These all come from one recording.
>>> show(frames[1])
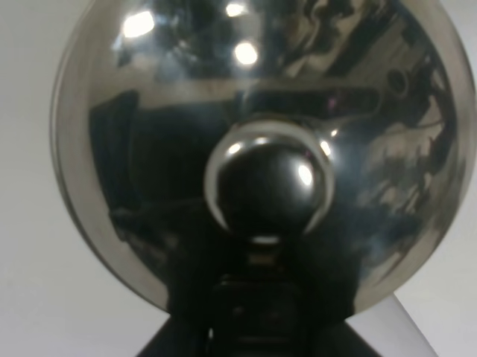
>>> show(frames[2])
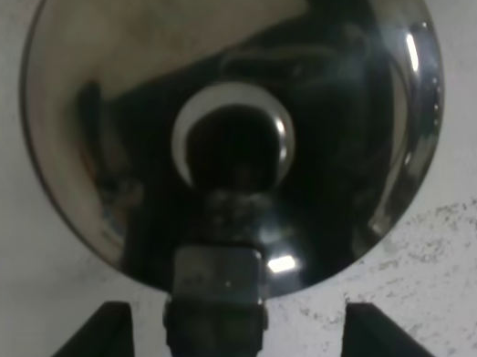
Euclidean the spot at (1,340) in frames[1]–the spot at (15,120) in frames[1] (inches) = 6.5
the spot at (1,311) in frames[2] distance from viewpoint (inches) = 8.4
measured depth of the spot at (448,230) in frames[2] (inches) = 7.8
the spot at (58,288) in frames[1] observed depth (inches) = 13.4
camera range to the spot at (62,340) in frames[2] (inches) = 8.5
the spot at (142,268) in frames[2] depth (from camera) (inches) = 4.0
